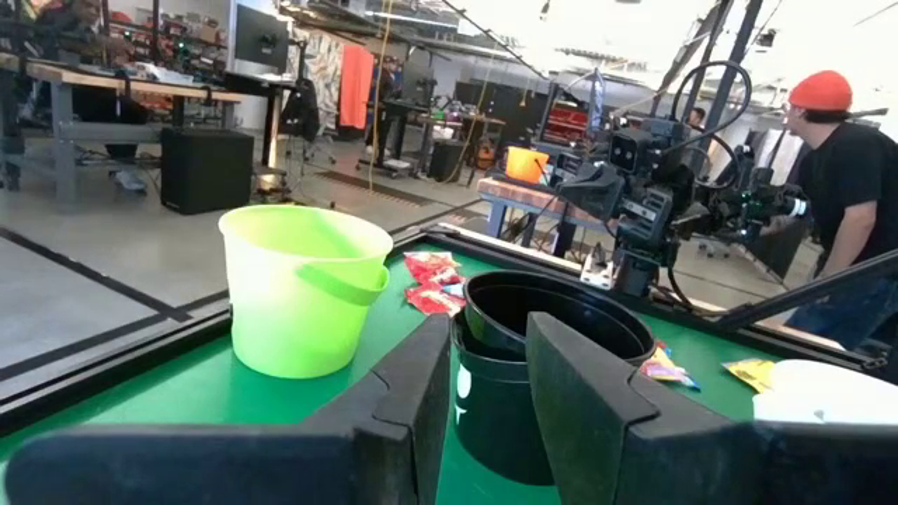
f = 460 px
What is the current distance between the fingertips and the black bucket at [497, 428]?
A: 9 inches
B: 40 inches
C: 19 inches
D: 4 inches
A: 9 inches
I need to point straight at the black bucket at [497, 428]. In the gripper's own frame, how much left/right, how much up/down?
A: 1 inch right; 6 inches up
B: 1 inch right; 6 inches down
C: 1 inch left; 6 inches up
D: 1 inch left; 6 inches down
B: 1 inch right; 6 inches down
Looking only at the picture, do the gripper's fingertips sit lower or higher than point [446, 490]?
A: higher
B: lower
A: higher
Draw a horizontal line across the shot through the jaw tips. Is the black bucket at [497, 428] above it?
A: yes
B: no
B: no
